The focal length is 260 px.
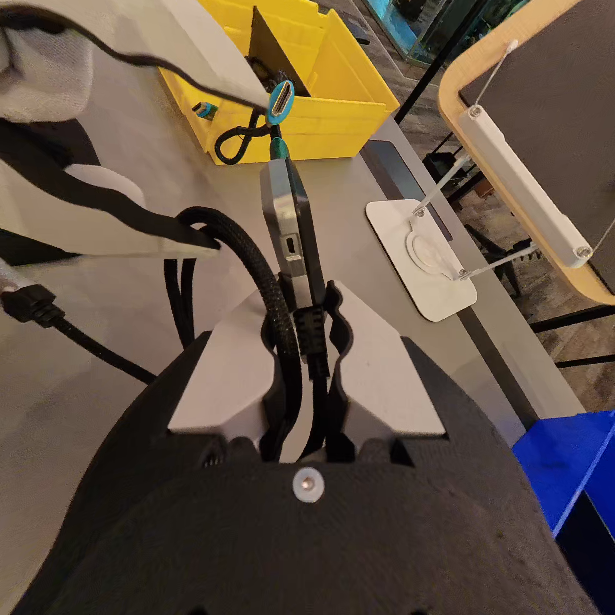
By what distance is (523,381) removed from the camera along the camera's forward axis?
43.6 cm

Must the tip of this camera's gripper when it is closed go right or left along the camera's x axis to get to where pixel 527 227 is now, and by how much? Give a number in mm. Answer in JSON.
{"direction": "right", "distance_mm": 251}

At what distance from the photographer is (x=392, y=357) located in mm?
84

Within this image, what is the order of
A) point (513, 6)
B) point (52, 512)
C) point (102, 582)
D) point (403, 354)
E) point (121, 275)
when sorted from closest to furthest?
point (102, 582) → point (403, 354) → point (52, 512) → point (121, 275) → point (513, 6)

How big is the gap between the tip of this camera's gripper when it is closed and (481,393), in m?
0.374

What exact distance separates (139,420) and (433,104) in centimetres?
374.8

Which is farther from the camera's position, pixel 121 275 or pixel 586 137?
pixel 586 137

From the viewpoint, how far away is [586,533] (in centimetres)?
26.6

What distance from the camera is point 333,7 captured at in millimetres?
2590

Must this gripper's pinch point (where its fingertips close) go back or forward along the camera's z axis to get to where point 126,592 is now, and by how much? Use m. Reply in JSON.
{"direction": "back", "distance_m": 0.115}

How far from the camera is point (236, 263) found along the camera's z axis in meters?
0.301

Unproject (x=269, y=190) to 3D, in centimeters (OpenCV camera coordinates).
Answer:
(-1.5, -4.6, 10.2)

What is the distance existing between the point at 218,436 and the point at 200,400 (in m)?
0.012

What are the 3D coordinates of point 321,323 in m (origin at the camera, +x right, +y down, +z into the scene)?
(0.006, 0.007, 0.117)

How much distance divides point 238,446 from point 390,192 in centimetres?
52.3

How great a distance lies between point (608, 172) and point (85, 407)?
1.774 feet

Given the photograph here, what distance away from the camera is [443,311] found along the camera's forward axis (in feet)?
1.357

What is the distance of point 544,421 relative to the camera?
15.63 inches

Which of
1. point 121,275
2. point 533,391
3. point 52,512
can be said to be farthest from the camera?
point 533,391

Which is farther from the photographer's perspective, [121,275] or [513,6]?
[513,6]

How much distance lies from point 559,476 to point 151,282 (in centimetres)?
45.4

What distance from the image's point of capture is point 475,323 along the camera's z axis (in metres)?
0.441

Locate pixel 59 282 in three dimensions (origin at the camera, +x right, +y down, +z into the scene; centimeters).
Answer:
(-21.6, -2.1, 22.4)

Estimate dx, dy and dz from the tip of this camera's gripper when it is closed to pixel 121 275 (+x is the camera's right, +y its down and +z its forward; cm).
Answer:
(-17.8, -1.6, 9.4)

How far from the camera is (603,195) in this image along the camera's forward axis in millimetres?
272

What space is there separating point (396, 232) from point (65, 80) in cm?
42.1

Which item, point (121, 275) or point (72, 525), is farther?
point (121, 275)
